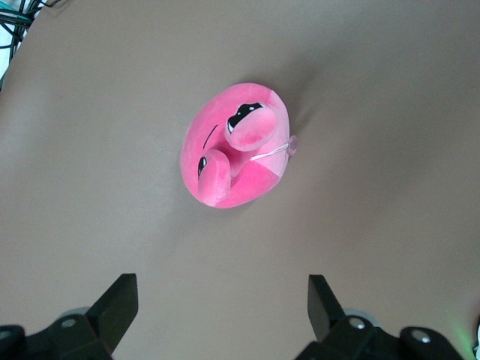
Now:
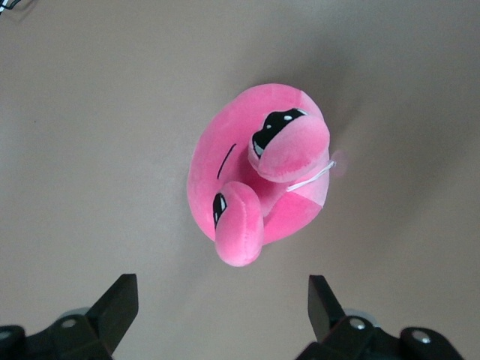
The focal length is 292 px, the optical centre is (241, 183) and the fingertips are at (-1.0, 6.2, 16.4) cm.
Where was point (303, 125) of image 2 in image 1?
[259, 113]
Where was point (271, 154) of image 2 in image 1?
[238, 131]
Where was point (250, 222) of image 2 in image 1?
[221, 173]
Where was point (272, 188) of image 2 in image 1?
[240, 157]
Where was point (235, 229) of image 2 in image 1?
[210, 177]
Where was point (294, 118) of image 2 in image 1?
[255, 109]
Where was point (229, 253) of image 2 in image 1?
[205, 192]
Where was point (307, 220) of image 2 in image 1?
[267, 185]
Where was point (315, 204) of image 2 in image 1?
[272, 173]
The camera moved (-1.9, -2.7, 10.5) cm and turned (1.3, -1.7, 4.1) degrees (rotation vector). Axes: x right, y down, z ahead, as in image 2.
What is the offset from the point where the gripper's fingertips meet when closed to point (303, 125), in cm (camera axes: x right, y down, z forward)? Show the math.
In image 1: (259, 113)
Lens distortion: small
Corrected for the turn = (259, 113) rotated by (-1.3, 1.7, -4.1) degrees = (263, 118)
Shift in x = 263 - 303 = -40 px
Pixels from centre = 263 - 241 = 22 px
Depth = (focal length * move right - pixels from centre * move ahead) / shift = (292 * (-1.9) - 22 * 10.5) / (-40) = (-554.8 - 231) / (-40) = -785.8 / (-40) = 19.6 cm
Right of the camera = (x - centre x) * depth / focal length = (303 - 241) * 19.6 / 292 = 4.2 cm
Down from the camera = (y - centre y) * depth / focal length = (125 - 183) * 19.6 / 292 = -3.9 cm
Offset = (right, down, depth) - fingertips = (4.2, -3.9, 19.6) - (-1.0, 6.2, 16.4) = (5.2, -10.1, 3.2) cm
Would closing now pinch that exact spot? no
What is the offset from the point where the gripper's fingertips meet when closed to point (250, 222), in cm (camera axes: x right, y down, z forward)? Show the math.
In image 1: (221, 173)
Lens distortion: small
Corrected for the turn = (221, 173) rotated by (-1.3, 1.7, -4.1) degrees = (229, 181)
Shift in y = 181 - 222 = -41 px
Pixels from centre = 181 - 183 = -2 px
Depth = (focal length * move down - pixels from centre * move ahead) / shift = (292 * (-2.7) - (-2) * 10.5) / (-41) = (-788.4 - (-21)) / (-41) = -767.4 / (-41) = 18.7 cm
Right of the camera = (x - centre x) * depth / focal length = (250 - 241) * 18.7 / 292 = 0.6 cm
Down from the camera = (y - centre y) * depth / focal length = (222 - 183) * 18.7 / 292 = 2.5 cm
Offset = (right, down, depth) - fingertips = (0.6, 2.5, 18.7) - (-1.0, 6.2, 16.4) = (1.6, -3.7, 2.3) cm
Would closing now pinch that exact spot? no
